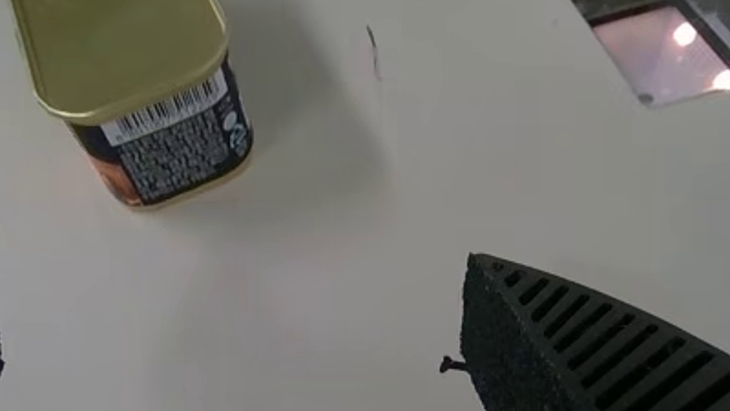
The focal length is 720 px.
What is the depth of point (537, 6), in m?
0.25
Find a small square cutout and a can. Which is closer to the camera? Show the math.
Small square cutout: at (676, 24), depth: about 23.8 cm
Can: at (117, 8), depth: about 20.9 cm
Comparison: 20.9 < 23.8
Closer: can
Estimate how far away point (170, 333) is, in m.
0.21
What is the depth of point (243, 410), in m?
0.20
